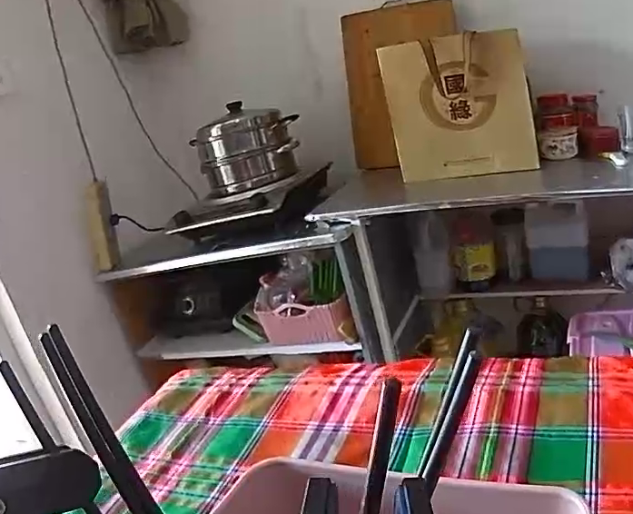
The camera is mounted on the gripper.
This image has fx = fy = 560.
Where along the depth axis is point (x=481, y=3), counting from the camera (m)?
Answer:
~1.30 m
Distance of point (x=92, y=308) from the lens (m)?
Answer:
~1.42 m
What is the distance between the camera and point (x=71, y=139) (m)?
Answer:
~1.39 m
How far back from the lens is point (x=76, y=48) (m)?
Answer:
~1.40 m
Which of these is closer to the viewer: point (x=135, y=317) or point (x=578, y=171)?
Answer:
point (x=578, y=171)
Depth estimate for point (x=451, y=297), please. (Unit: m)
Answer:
~1.44 m
